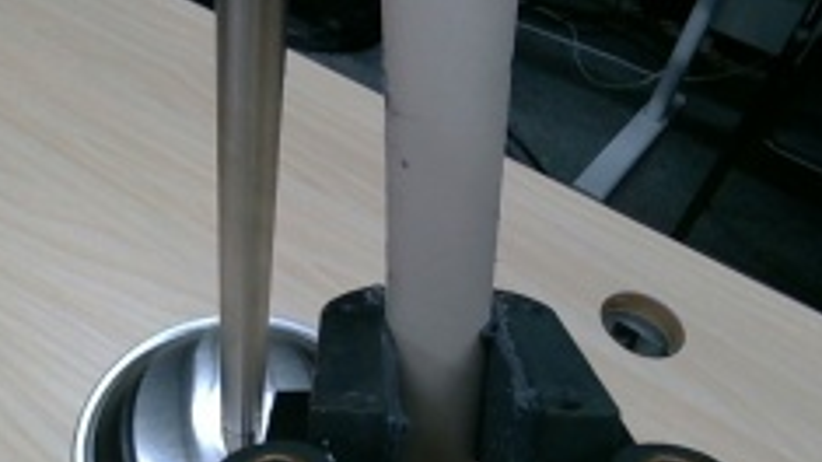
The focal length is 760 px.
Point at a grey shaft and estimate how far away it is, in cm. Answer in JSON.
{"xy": [246, 68], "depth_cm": 21.4}
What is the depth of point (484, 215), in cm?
8.6
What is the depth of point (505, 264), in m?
0.452
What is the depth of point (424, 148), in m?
0.083
